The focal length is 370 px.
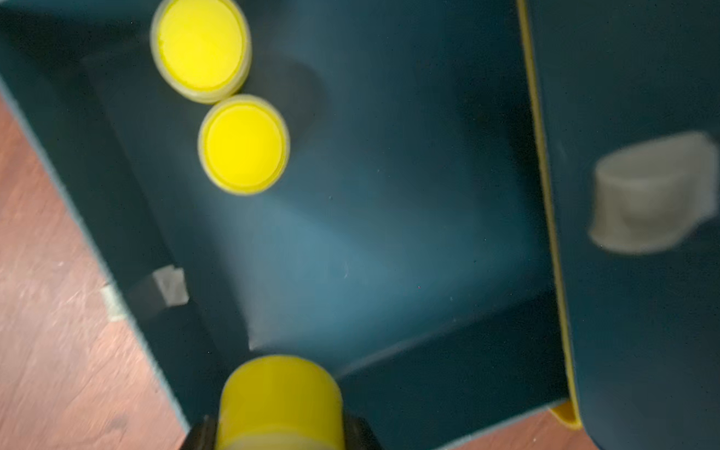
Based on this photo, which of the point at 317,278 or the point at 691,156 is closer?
the point at 691,156

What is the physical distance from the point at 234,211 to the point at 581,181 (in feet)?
0.409

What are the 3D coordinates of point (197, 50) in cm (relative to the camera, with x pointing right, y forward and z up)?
(-5.3, 11.3, 5.3)

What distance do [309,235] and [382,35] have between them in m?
0.089

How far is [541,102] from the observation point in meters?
0.113

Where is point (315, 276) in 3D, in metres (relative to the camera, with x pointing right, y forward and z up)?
(-0.024, 0.183, -0.024)

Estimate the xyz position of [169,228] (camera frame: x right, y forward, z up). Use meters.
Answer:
(-0.087, 0.153, -0.001)

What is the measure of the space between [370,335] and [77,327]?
0.146 m

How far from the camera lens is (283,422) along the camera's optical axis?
0.074 metres

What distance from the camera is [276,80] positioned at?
15.6 centimetres

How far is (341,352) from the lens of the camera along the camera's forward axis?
0.646 ft

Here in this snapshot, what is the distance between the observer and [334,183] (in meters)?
0.175

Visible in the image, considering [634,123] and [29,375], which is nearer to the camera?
[634,123]

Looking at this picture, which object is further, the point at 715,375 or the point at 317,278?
the point at 317,278

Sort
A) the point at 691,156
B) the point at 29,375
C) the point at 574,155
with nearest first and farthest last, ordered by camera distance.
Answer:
the point at 691,156
the point at 574,155
the point at 29,375

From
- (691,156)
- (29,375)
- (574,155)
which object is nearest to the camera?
(691,156)

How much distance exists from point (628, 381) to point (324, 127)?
0.429 ft

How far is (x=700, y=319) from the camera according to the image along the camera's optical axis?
97mm

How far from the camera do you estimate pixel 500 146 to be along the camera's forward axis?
19.9 centimetres

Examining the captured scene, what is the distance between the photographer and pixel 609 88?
0.095 meters

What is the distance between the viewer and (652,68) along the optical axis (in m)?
0.086

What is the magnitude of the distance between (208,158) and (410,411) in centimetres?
13.4

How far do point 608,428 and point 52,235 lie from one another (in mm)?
219
